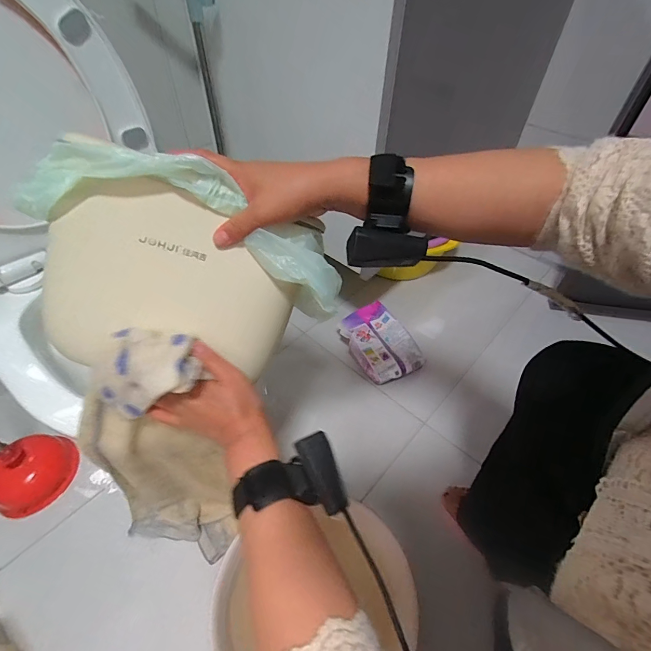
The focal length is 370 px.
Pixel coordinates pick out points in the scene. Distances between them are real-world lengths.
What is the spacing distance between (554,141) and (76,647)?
1648 millimetres

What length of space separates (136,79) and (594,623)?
1.074m

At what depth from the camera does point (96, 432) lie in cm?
41.5

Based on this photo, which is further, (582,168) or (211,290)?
(211,290)

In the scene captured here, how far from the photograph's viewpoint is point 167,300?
38.1 cm

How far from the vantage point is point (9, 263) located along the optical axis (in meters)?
0.555

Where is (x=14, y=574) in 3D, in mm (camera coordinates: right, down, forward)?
(-557, 446, 658)

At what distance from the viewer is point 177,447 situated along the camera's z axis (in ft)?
1.514

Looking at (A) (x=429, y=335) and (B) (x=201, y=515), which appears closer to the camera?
(B) (x=201, y=515)

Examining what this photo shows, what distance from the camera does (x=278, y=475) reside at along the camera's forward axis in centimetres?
32.0

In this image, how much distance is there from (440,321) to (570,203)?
0.698 m

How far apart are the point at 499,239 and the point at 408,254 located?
8.7 cm

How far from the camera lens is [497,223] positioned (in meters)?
0.321

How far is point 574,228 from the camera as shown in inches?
11.33

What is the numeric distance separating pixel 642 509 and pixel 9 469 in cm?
95.5

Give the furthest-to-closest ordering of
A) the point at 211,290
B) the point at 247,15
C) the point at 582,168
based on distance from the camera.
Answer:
the point at 247,15, the point at 211,290, the point at 582,168

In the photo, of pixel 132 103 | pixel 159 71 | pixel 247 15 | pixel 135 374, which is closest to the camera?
pixel 135 374

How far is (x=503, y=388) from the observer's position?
919 mm

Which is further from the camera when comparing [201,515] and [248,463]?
[201,515]

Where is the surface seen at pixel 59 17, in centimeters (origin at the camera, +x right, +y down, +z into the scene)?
(-34.8, -40.3, 48.2)

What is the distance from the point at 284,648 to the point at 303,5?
2.685 ft

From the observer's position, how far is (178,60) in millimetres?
793

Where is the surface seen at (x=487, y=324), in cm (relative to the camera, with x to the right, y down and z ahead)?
(40.9, -0.1, 93.3)
